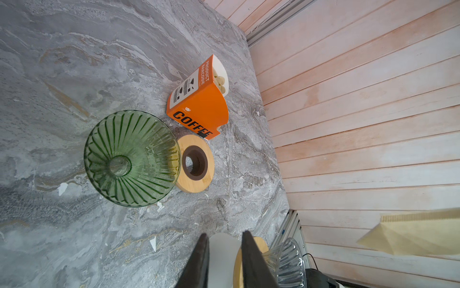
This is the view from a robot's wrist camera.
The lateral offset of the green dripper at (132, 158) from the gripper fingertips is 5 inches left.
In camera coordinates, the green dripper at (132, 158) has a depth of 9 inches.
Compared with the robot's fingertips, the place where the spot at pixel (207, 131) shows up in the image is higher.
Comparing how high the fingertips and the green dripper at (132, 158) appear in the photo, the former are lower.
